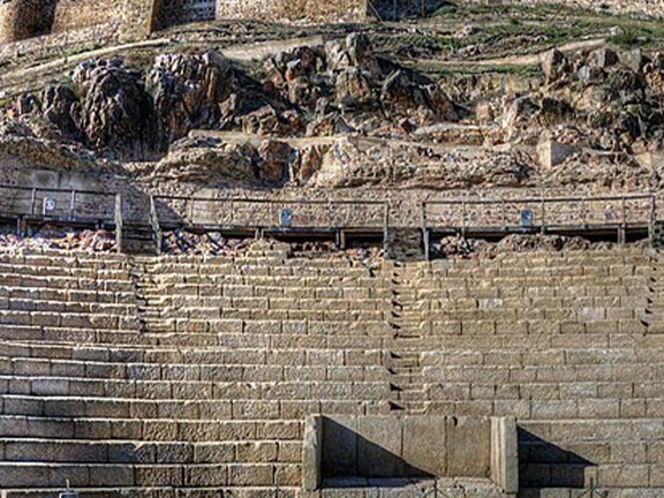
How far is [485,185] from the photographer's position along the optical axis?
27626 mm

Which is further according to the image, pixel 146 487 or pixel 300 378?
pixel 300 378

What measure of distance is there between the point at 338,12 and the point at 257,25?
3.35m

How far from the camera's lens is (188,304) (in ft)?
49.1

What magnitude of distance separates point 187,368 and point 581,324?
220 inches

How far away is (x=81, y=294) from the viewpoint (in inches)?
593

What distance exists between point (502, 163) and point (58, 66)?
1817 centimetres

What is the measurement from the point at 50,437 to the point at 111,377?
138cm

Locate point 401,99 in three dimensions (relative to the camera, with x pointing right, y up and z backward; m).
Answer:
(2.26, 4.69, -32.74)

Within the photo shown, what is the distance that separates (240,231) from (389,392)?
12319 mm

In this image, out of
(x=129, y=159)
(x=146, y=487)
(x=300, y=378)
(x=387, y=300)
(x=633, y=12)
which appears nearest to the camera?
(x=146, y=487)

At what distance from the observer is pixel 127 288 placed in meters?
15.6

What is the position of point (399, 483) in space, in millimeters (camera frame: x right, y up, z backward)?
(683, -2353, -10144)

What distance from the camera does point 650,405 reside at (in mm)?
10998

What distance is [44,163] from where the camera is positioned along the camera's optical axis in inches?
1122

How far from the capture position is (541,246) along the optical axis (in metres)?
22.5

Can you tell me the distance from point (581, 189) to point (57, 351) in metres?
17.7

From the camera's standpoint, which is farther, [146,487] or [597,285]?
[597,285]

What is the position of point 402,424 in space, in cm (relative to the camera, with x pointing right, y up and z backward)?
(74, -181, -1044)

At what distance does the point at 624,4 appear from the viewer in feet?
139

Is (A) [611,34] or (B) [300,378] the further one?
(A) [611,34]

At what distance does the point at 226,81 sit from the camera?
3257 cm

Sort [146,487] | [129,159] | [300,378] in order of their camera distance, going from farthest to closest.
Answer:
[129,159] → [300,378] → [146,487]
